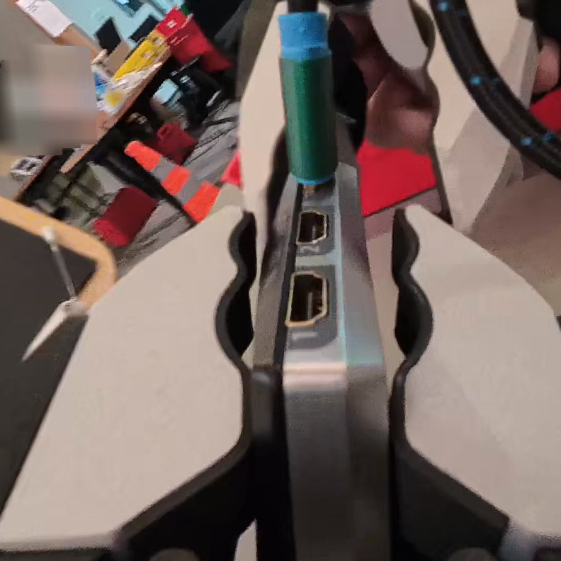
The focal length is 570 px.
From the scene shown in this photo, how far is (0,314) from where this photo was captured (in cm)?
48.3

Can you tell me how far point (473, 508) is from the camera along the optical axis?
64 millimetres

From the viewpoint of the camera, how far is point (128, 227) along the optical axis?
464.9 cm

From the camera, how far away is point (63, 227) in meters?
0.534

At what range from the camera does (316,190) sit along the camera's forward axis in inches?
4.35

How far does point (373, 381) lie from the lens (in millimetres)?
69

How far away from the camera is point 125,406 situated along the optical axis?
0.262ft

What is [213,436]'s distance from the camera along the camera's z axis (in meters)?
0.075
